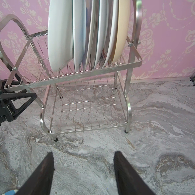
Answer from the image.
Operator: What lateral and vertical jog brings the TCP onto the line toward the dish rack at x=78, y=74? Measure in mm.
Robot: 6 mm to the left, 23 mm up
